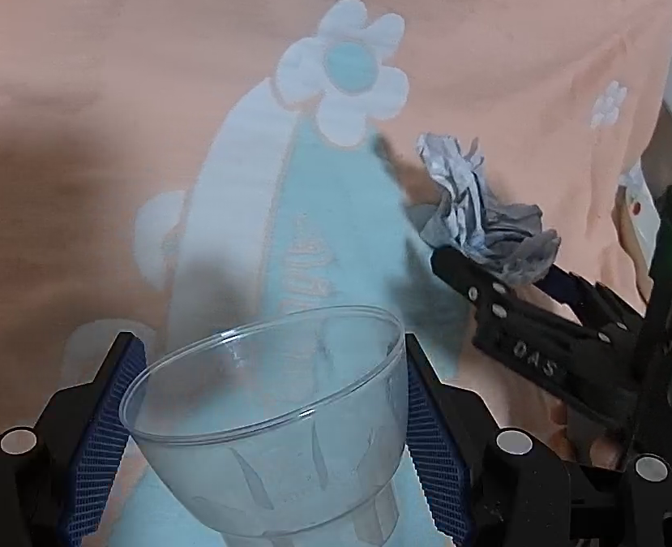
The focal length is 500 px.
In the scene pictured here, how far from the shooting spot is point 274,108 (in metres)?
0.273

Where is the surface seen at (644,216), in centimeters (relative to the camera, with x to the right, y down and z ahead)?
(40.2, -6.0, 55.5)

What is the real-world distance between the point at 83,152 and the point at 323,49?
152 mm

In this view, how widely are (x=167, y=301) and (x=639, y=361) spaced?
20.5 centimetres

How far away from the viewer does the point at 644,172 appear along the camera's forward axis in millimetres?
597

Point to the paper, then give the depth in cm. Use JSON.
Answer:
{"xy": [482, 211], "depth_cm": 27.6}

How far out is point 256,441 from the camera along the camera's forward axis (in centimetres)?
8.5

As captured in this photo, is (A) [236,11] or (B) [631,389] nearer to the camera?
(B) [631,389]

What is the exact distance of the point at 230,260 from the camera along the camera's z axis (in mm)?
223

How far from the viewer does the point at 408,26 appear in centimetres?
29.1

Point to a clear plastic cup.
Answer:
[276,446]

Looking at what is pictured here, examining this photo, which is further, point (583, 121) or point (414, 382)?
point (583, 121)

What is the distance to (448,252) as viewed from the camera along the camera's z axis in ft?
0.860

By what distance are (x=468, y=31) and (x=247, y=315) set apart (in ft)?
0.810

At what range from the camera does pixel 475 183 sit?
0.887ft

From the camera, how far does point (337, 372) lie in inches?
6.01

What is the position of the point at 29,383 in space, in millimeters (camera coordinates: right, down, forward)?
(-106, 42, 151)

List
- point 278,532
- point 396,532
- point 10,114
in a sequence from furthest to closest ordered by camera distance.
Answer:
point 396,532 > point 10,114 > point 278,532

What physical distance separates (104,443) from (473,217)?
0.229 m
